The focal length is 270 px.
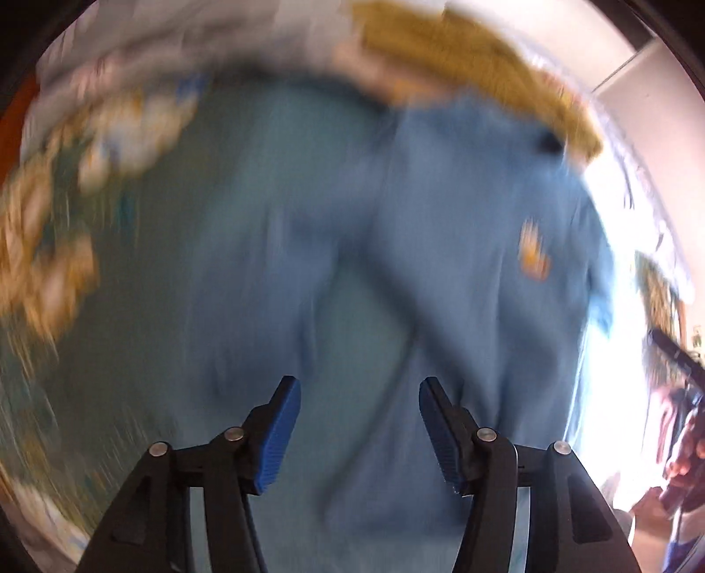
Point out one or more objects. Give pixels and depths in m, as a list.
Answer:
- blue sweatshirt (463, 247): 0.202 m

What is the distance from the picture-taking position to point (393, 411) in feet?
0.57

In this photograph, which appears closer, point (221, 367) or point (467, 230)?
point (221, 367)

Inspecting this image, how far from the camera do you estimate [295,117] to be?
0.19 m

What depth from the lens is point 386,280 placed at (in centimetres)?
18.7

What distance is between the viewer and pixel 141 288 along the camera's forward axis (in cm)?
14.7

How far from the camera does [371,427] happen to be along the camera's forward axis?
0.17 meters

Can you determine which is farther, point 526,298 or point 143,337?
point 526,298

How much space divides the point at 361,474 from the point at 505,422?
0.408ft

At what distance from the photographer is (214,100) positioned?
179 millimetres

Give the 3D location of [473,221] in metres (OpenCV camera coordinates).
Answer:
(0.103, -0.071, 0.210)

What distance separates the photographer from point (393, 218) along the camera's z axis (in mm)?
194

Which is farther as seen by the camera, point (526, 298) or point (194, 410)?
point (526, 298)

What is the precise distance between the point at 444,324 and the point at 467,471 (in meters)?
0.13

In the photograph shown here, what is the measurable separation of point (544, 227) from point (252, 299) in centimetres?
29.2

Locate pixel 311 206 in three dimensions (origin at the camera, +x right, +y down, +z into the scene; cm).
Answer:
(-3.0, -7.0, 18.3)

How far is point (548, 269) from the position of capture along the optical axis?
22.3 centimetres

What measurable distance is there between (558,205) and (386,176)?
0.762 ft
